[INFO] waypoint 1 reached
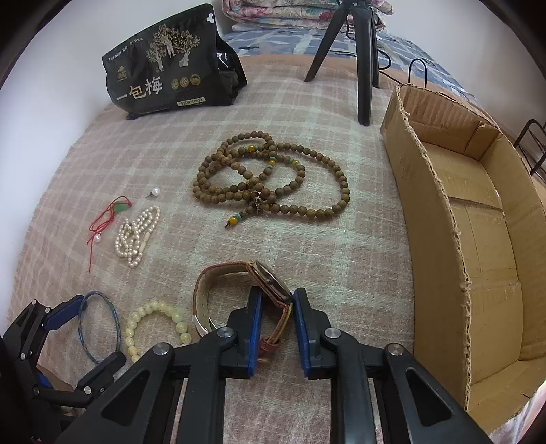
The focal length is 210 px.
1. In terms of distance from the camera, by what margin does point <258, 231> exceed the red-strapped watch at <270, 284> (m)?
0.035
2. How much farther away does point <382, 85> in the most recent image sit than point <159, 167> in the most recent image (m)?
0.053
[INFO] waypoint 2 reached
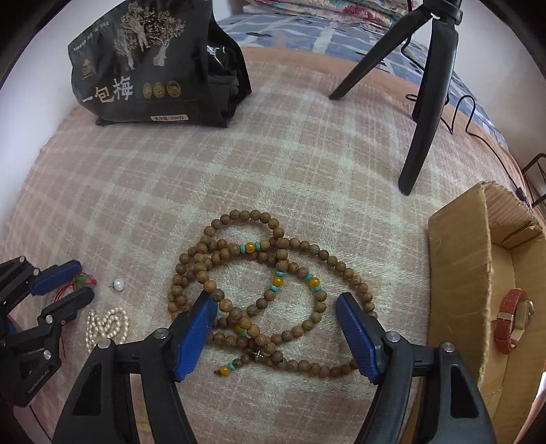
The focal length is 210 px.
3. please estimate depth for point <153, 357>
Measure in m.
0.058
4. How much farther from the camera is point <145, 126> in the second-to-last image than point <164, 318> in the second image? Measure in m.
0.130
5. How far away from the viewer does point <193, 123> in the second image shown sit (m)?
0.165
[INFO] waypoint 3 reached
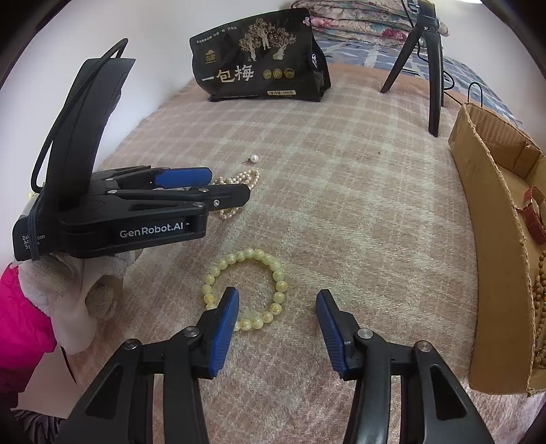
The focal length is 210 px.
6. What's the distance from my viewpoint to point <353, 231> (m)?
0.145
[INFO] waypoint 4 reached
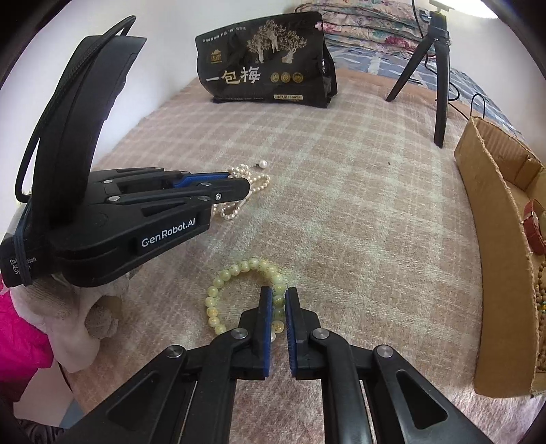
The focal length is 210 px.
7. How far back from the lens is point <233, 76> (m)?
0.272
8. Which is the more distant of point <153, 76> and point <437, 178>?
point <153, 76>
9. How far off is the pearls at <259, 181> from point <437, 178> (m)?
0.185
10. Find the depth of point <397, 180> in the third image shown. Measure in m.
0.160
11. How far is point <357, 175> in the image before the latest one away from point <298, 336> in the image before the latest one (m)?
0.140
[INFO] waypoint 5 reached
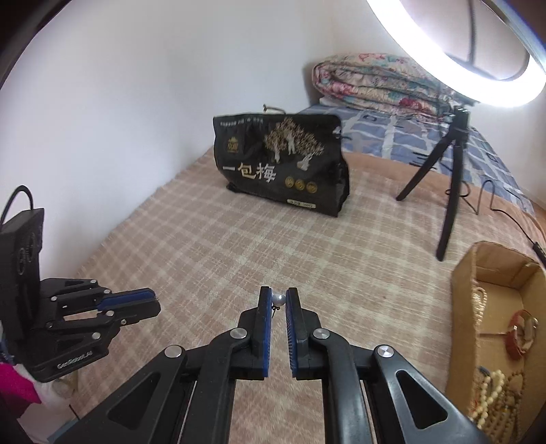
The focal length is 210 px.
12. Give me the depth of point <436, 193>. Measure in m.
0.311
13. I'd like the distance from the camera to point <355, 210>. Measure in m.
0.312
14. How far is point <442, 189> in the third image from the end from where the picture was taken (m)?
0.144
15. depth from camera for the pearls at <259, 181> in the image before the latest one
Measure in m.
0.191
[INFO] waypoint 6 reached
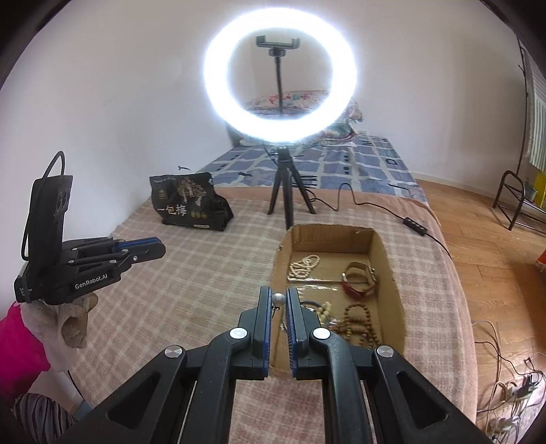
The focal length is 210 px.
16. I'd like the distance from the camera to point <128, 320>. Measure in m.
0.315
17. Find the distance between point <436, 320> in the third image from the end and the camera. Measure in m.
0.103
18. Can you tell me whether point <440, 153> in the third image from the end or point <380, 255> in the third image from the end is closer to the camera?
point <380, 255> in the third image from the end
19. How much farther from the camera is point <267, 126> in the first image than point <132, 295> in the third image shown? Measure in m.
0.040
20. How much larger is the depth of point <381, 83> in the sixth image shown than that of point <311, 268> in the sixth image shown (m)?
0.701
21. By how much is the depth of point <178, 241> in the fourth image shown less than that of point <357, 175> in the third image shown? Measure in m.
0.078
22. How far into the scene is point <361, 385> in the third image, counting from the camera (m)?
0.047
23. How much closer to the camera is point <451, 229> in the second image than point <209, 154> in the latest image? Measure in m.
0.961
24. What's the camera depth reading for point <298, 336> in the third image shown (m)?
0.119
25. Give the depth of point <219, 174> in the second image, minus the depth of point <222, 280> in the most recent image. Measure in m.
-0.237
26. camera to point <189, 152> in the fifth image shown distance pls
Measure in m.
0.518
